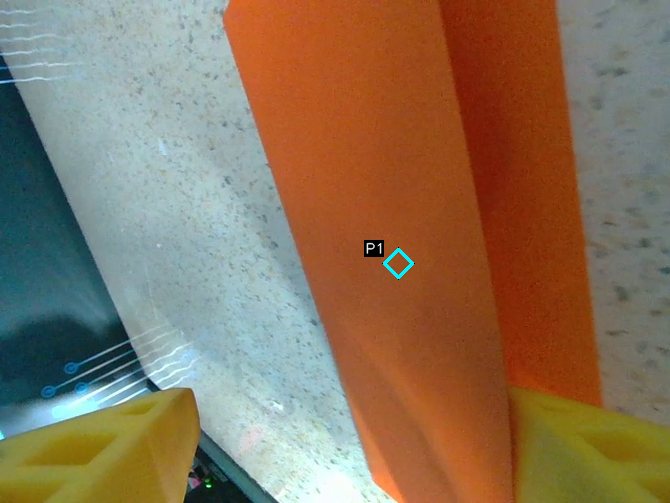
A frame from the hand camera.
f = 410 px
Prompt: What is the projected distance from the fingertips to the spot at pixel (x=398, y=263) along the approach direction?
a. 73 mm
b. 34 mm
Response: b.

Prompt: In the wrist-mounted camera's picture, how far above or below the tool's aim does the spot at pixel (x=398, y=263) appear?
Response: Up by 20 mm

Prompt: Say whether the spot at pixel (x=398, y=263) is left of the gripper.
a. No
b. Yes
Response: a.

